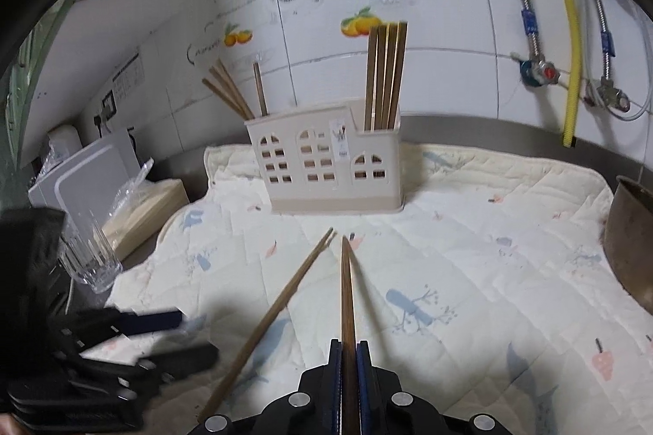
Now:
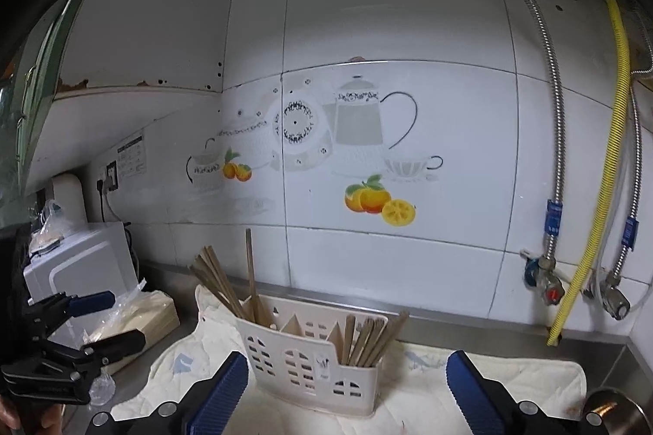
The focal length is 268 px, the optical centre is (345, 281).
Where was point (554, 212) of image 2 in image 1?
[528, 16]
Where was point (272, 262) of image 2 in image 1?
[278, 101]
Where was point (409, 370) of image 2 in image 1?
[431, 173]
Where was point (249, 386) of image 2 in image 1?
[264, 212]
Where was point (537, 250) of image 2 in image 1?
[526, 53]
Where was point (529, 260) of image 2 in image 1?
[521, 62]
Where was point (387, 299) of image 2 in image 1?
hidden
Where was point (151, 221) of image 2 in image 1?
[154, 122]
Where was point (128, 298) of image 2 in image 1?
[135, 183]
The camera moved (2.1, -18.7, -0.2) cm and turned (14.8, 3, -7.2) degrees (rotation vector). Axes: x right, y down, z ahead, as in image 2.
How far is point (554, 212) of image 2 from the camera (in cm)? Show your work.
Same point in image 1: (528, 16)
Lens distortion: too large to triangulate
Estimated depth ≈ 24.1 cm
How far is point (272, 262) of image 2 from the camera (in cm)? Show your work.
Same point in image 1: (278, 101)
Lens distortion: too large to triangulate
Estimated depth ≈ 45.2 cm
